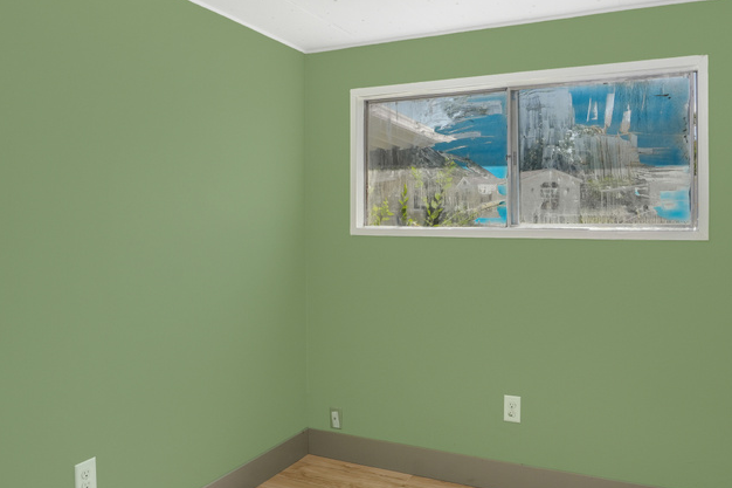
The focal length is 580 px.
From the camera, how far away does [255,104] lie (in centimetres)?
303

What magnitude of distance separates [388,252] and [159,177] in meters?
1.24

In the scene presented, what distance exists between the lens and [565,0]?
2480mm

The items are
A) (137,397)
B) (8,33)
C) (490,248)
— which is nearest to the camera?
(8,33)

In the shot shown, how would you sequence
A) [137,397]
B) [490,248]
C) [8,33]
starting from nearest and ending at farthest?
[8,33], [137,397], [490,248]

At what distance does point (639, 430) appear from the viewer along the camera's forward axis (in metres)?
2.59

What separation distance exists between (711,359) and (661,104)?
3.83 ft

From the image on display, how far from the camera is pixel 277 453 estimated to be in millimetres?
3190

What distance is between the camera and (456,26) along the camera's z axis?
2.88 m

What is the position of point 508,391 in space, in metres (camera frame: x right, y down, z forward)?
(0.72, 0.73, 2.87)

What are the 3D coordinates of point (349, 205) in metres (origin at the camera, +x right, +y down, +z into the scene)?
(-0.09, -0.22, 3.29)

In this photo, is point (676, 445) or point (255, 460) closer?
point (676, 445)

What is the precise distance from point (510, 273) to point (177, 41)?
6.14 feet

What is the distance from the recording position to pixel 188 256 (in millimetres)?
2643

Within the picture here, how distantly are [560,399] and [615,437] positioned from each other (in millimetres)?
288

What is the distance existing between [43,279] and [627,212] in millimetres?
2433

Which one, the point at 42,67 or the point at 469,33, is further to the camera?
the point at 469,33

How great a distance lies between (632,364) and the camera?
2.59 meters

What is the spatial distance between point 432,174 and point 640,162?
108cm

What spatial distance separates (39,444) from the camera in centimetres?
207

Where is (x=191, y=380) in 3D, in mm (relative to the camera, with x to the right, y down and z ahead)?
(-770, 607, 2668)

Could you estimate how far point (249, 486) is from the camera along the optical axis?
300cm

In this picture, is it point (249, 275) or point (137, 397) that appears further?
point (249, 275)
